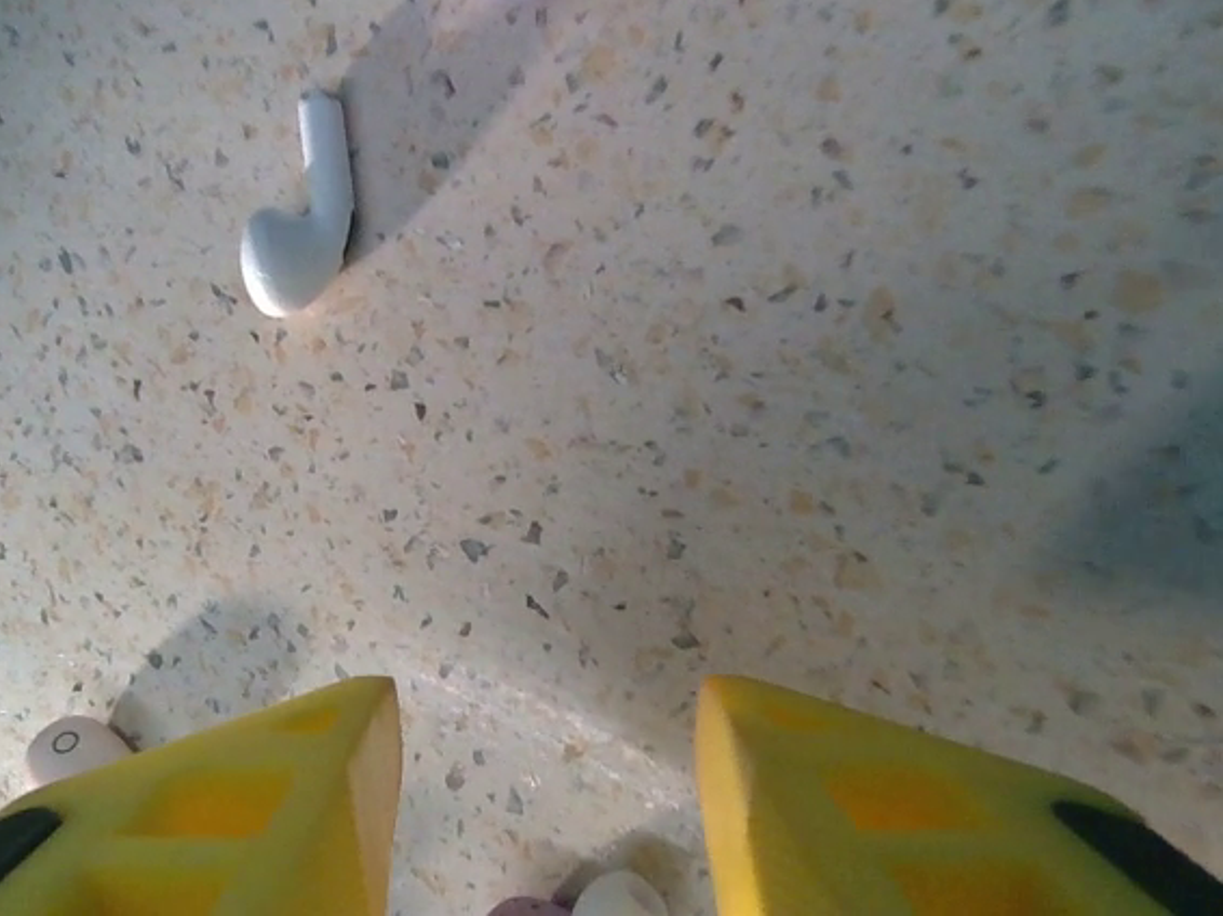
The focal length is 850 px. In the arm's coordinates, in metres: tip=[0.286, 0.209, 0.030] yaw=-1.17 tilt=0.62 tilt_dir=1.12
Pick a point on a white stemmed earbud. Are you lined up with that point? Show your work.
White stemmed earbud: pixel (301, 251)
Where the gripper would land, going straight down: (611, 668)
Gap right in the picture ~ -0.041 m
Gap up in the picture ~ 0.057 m
Picture right, in the arm's axes = (cos(yaw), sin(yaw)) = (cos(-1.17), sin(-1.17)) = (0.390, -0.921)
Picture up, in the arm's axes = (-sin(yaw), cos(yaw)) = (0.921, 0.390)
Move = gap right * picture right + gap up * picture up = -0.041 * (0.390, -0.921) + 0.057 * (0.921, 0.390) = (0.037, 0.060) m
Target = tip + move = (0.286, 0.209) + (0.037, 0.060) = (0.323, 0.269) m
Length of the move = sqrt(0.037**2 + 0.060**2) = 0.070 m
Lined up (within 0.02 m)? 0.070 >= 0.02, so no
